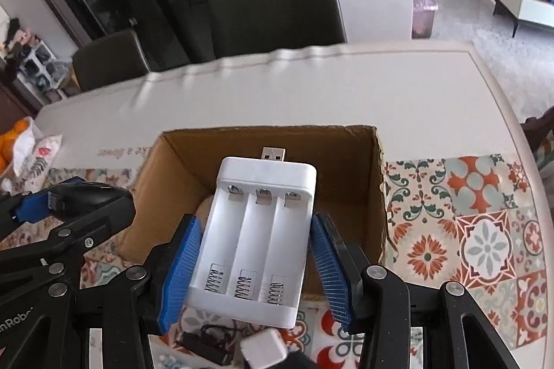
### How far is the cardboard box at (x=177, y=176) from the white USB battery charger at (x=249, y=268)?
24.7 cm

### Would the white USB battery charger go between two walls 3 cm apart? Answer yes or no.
No

